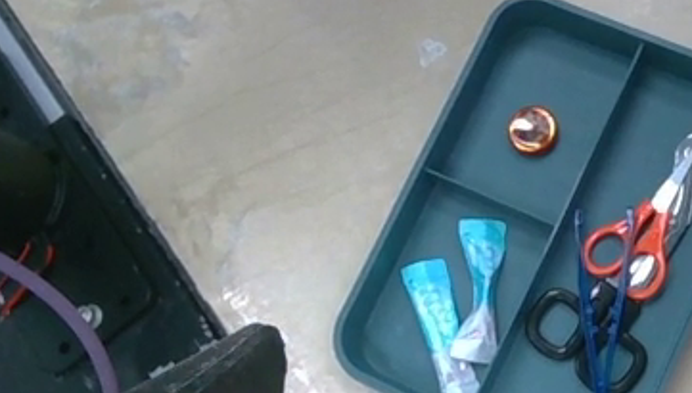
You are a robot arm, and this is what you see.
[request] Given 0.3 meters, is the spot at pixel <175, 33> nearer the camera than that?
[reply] No
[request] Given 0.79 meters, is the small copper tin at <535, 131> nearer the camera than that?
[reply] Yes
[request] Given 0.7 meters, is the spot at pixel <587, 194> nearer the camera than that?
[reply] Yes
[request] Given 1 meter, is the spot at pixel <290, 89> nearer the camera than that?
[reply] Yes
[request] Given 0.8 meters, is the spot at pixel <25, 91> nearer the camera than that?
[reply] Yes
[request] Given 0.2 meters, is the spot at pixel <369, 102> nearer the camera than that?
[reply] No
